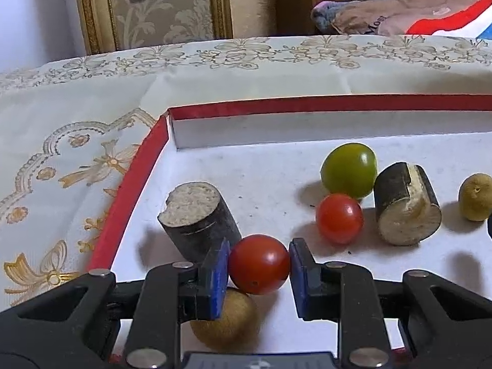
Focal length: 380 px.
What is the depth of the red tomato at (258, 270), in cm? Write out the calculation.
Physical span ≈ 2.2 cm
Endpoints: (258, 234), (258, 294)
Apparent span = 294 − 234 = 60 px
Depth = focal length × physical span ÷ apparent span = 380 × 2.2 ÷ 60 = 13.9 cm
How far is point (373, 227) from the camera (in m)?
0.207
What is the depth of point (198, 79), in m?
0.412
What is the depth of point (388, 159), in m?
0.261
